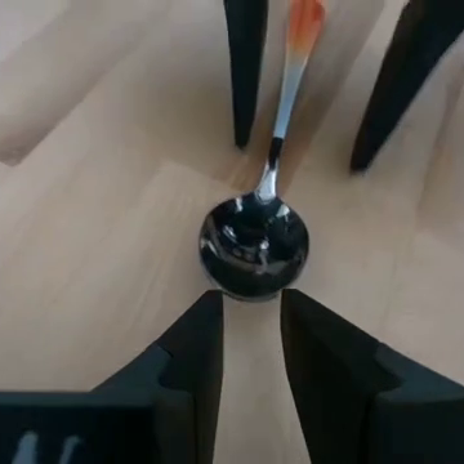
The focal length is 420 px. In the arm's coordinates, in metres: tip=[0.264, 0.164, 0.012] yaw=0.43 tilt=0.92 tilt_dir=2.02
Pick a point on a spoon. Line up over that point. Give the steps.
Spoon: pixel (254, 245)
Spot straight below the gripper: (245, 329)
Offset right in the picture ~ 0.004 m
Offset up in the picture ~ 0.025 m
Picture right, in the arm's axes = (cos(yaw), sin(yaw)) = (cos(0.43), sin(0.43)) = (0.909, 0.417)
Picture up, in the arm's axes = (-sin(yaw), cos(yaw)) = (-0.417, 0.909)
Move = offset right * picture right + offset up * picture up = 0.004 * (0.909, 0.417) + 0.025 * (-0.417, 0.909) = (-0.007, 0.024) m
Goal = tip + move = (0.264, 0.164) + (-0.007, 0.024) = (0.257, 0.188) m
Distance to move = sqrt((-0.007)**2 + 0.024**2) = 0.025 m
Lined up already (within 0.02 m)? 0.025 >= 0.02, so no
